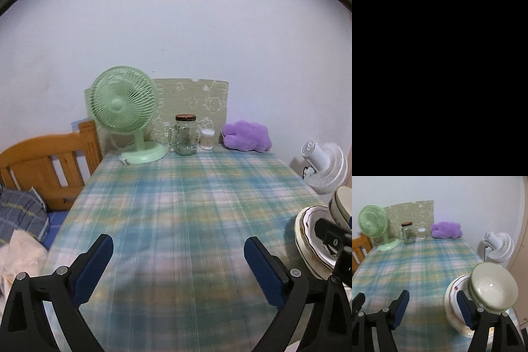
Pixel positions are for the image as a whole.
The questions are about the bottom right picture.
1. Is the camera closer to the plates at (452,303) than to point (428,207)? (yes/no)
Yes.
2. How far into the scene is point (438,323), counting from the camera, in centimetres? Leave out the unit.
20.8
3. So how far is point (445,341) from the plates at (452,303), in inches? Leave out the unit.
4.3
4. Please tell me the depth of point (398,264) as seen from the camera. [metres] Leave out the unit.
0.403
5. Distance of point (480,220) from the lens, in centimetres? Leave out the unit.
66.0
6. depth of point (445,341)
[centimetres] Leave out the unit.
16.6
